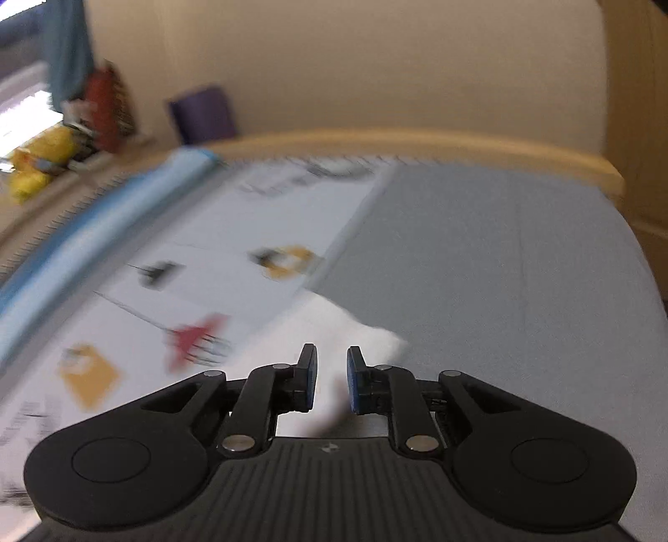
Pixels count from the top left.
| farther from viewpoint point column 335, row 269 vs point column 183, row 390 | Point column 335, row 269 |
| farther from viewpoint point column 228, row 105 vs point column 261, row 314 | Point column 228, row 105 |
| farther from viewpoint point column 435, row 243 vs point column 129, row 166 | Point column 129, row 166 |
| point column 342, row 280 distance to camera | 28.6 centimeters |
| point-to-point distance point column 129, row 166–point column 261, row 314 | 115.0 centimeters |
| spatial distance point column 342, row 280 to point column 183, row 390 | 21.8 centimeters |
